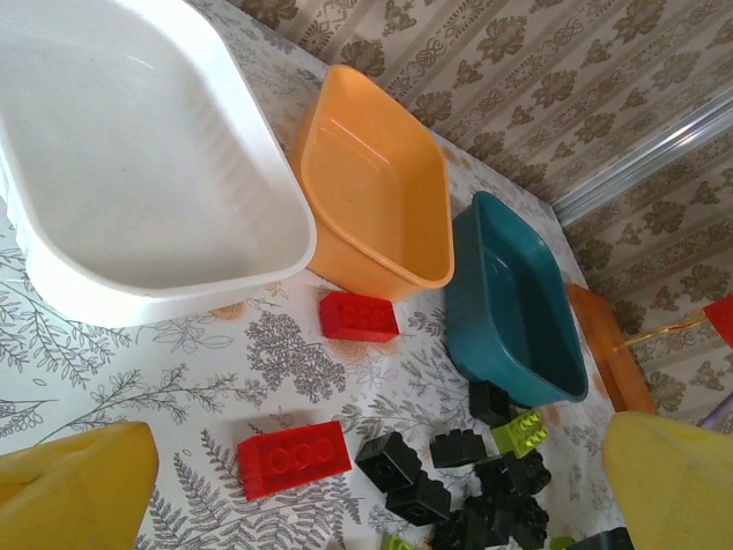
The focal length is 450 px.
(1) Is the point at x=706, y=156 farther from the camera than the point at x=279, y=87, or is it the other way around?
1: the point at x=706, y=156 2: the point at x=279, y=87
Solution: 1
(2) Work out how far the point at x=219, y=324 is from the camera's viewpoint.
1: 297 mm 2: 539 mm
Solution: 1
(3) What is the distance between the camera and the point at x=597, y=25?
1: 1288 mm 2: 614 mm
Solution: 2
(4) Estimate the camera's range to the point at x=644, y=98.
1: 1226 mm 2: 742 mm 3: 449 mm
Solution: 2
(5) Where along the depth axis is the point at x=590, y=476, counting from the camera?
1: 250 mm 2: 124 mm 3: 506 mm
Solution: 3
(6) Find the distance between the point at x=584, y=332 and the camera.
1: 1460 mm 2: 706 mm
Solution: 2
